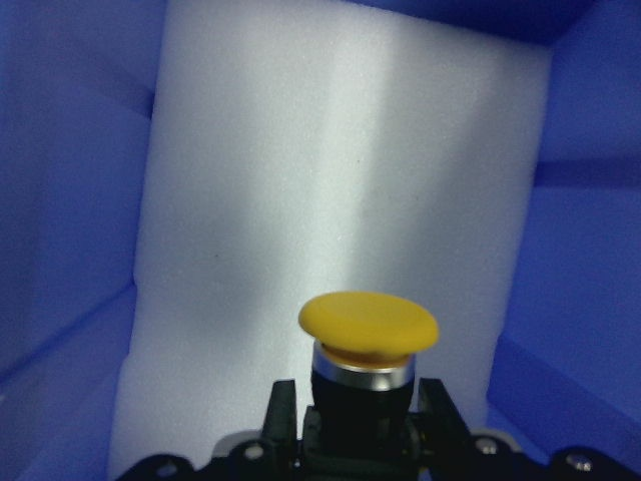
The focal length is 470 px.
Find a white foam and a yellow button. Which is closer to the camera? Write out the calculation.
White foam: pixel (344, 145), depth: about 21.0 cm
Yellow button: pixel (364, 328), depth: about 13.3 cm
Comparison: 13.3 < 21.0
Closer: yellow button
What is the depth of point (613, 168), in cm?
17.3
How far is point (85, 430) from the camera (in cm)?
17.6
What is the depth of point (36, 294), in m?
0.121
